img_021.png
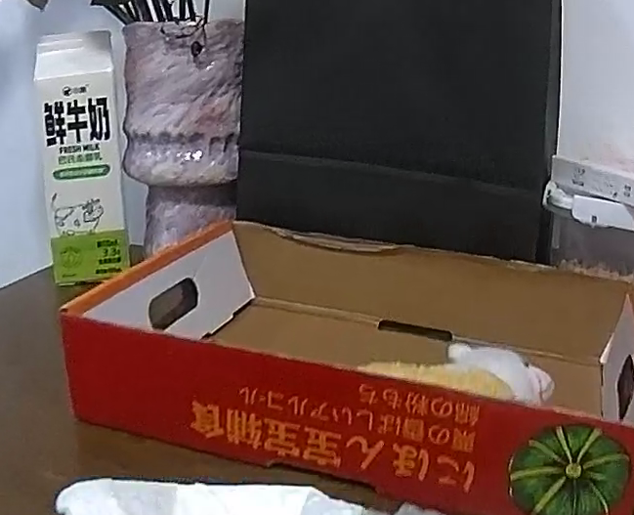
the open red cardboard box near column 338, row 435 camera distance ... 35 centimetres
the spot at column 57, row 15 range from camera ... 78 centimetres
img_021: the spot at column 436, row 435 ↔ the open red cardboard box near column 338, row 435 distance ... 5 centimetres
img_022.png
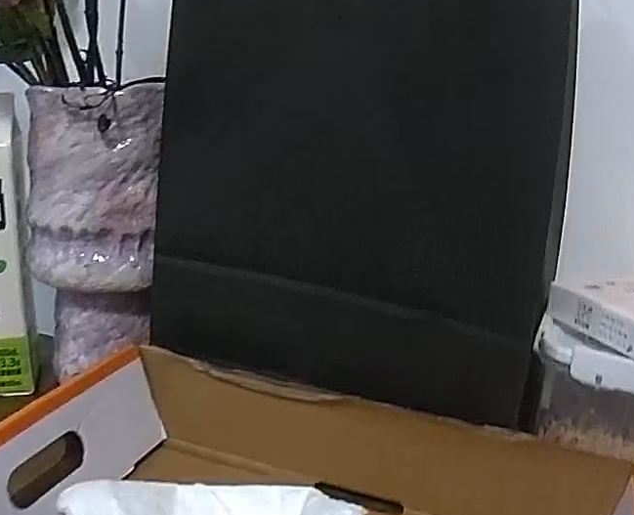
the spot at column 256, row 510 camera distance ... 13 centimetres
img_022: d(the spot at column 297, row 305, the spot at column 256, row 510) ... 31 centimetres
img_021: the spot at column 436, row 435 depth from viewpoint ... 33 centimetres
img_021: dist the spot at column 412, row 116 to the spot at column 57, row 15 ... 48 centimetres
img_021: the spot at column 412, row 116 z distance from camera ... 54 centimetres
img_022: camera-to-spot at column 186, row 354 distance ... 48 centimetres
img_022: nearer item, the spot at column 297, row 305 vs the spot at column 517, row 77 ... the spot at column 517, row 77
